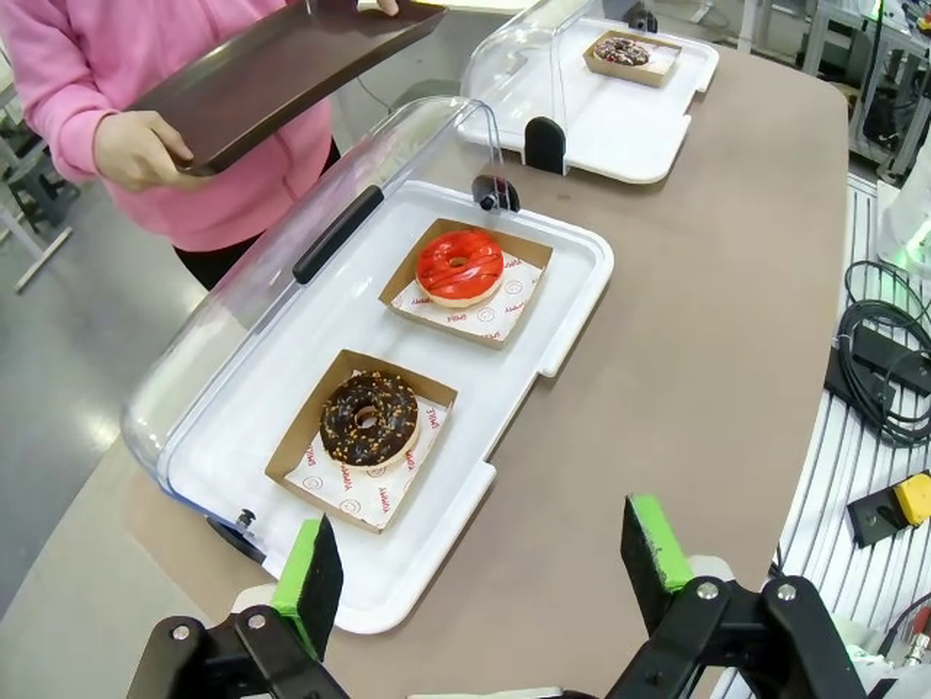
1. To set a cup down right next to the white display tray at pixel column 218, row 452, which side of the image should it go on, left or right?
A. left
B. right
A
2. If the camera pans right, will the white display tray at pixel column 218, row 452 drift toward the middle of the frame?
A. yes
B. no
B
